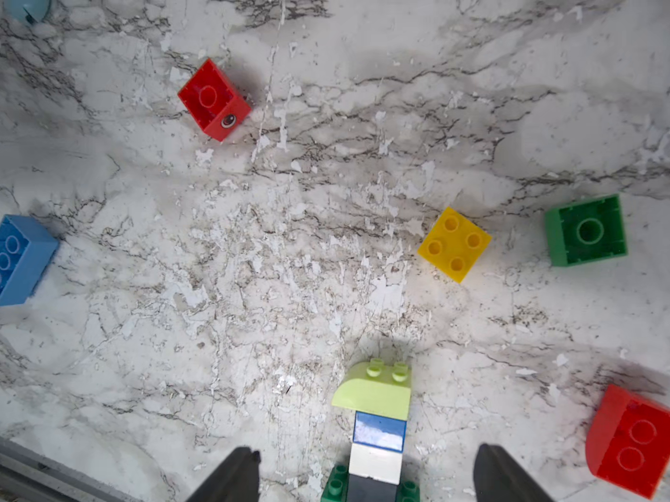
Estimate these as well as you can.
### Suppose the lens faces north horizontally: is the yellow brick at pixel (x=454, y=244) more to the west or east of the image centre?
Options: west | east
east

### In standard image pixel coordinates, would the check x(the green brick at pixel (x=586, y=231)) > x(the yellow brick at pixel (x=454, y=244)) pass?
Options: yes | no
yes

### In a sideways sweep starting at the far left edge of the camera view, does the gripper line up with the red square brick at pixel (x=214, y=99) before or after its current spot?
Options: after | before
before

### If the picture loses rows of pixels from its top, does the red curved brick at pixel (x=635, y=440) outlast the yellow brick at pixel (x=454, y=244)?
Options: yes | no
yes

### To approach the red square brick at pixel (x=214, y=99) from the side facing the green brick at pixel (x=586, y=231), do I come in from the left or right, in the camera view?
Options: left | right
right

